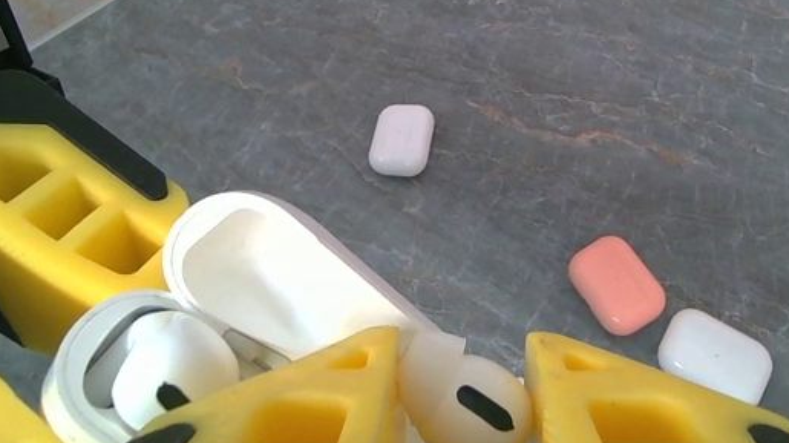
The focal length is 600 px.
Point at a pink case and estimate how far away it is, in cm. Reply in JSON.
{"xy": [613, 281], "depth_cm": 37.3}
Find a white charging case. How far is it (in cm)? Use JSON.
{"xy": [250, 262], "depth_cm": 9.1}
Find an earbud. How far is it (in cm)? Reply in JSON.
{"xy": [172, 360], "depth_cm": 7.8}
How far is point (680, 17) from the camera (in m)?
0.512
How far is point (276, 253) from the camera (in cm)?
9.0
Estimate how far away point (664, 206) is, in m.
0.418
